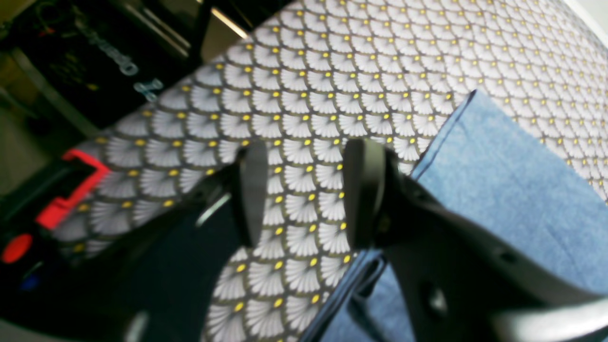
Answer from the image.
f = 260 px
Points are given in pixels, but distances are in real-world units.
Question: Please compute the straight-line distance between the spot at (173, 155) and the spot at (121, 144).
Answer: roughly 44 mm

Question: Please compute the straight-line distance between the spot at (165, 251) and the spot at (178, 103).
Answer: roughly 216 mm

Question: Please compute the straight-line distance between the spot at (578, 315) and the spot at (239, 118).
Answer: roughly 244 mm

